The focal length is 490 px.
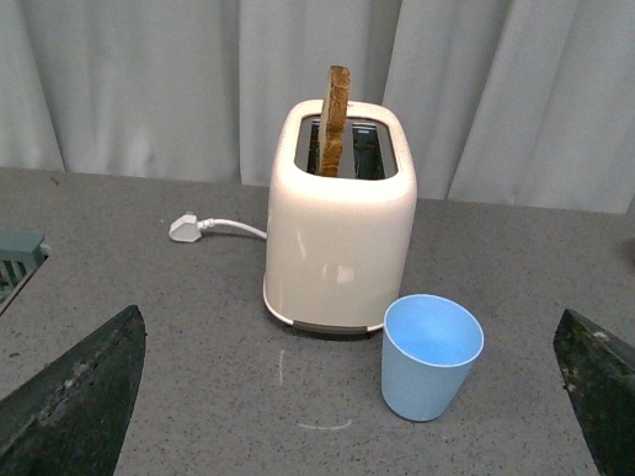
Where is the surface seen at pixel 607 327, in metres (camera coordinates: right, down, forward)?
(0.309, 0.096, 0.531)

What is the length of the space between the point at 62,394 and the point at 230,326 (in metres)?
0.42

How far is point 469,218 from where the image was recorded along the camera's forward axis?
69.9cm

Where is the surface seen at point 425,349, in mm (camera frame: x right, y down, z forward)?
(97, 101, 446)

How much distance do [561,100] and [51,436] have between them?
2.337 ft

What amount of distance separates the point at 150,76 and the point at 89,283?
29.5cm

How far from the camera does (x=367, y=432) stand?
1.320 feet

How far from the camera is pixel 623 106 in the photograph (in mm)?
646

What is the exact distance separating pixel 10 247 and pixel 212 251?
23.6cm

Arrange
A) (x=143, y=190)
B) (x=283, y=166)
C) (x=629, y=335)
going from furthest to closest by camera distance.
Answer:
(x=143, y=190)
(x=629, y=335)
(x=283, y=166)

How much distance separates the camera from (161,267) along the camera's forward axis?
55.7 cm

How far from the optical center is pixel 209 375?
0.43m

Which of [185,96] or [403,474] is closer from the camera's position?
[403,474]

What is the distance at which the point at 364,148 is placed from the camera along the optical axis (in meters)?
0.53

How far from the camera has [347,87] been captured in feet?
1.29

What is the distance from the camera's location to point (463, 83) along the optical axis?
0.64 m

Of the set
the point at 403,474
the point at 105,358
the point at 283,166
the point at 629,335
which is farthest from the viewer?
the point at 629,335

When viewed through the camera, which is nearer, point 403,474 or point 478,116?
point 403,474

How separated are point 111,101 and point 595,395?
0.72 m

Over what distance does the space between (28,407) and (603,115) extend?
0.74m

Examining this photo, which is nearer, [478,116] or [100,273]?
[100,273]

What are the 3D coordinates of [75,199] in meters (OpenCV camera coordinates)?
(-0.336, -0.053, 0.668)

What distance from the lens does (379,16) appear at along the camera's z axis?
0.60 m
